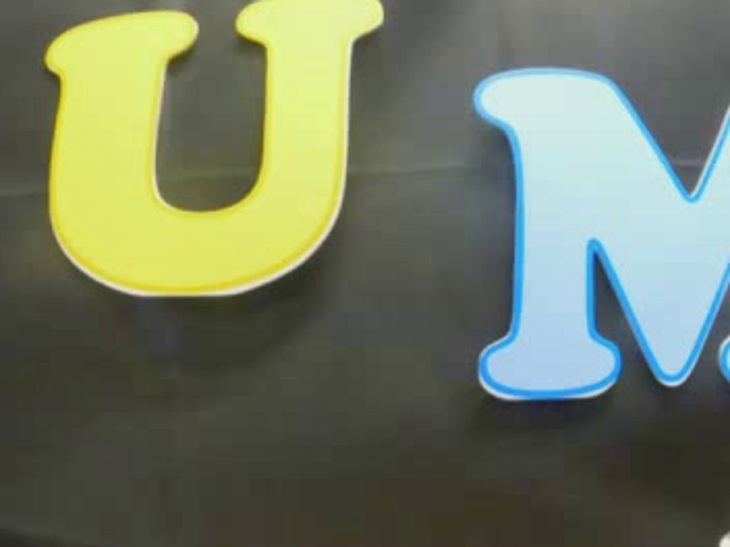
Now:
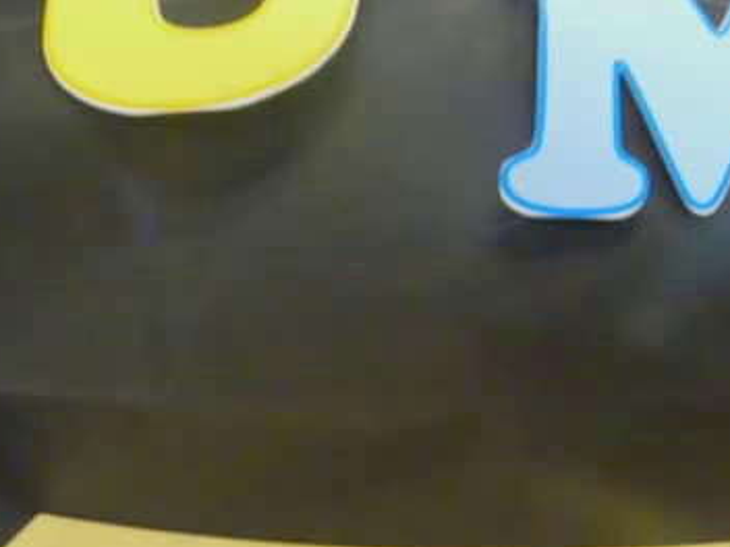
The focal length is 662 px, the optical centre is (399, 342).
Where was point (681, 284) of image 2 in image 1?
[651, 446]
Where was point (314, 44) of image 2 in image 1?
[304, 233]
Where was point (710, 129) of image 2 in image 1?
[680, 301]
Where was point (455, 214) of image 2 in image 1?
[441, 385]
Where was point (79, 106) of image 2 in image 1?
[89, 281]
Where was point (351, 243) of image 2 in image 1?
[344, 414]
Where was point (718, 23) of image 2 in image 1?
[691, 187]
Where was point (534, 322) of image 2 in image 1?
[513, 482]
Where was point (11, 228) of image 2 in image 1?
[30, 386]
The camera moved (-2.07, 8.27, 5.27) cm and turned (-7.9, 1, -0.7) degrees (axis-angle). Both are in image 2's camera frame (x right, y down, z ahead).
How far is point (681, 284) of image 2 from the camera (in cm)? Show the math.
Match in image 1: (651, 446)
Lens distortion: too large to triangulate
Depth by eye ≈ 53.2 cm
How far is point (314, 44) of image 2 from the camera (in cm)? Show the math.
Match in image 1: (304, 233)
Lens distortion: too large to triangulate
Depth by eye ≈ 49.0 cm
